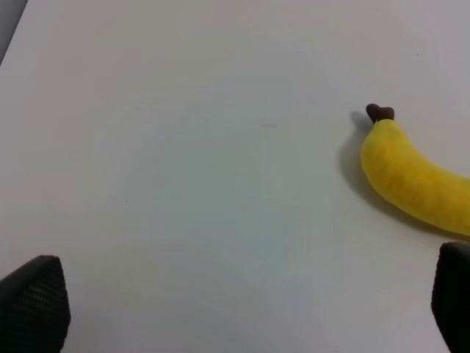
How far are you from the yellow plush banana @ (428,191)? Measure from the fingertips. Answer in cm. Round it. Leave out the unit.
29

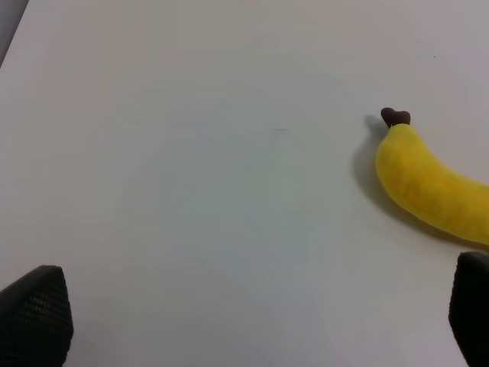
How far are you from the yellow plush banana @ (445,199)? Measure from the fingertips. Answer in cm. Round it. Leave out the unit.
29

